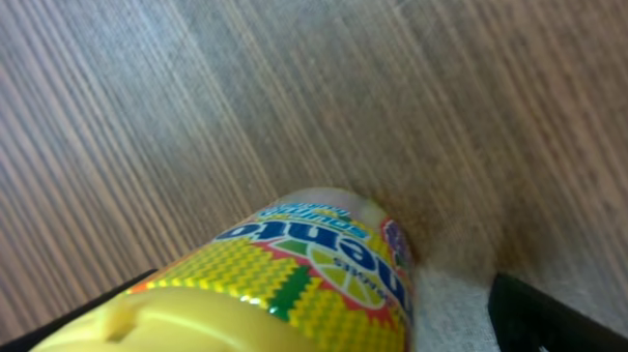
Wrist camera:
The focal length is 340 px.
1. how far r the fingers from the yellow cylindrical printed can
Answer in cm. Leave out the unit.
4
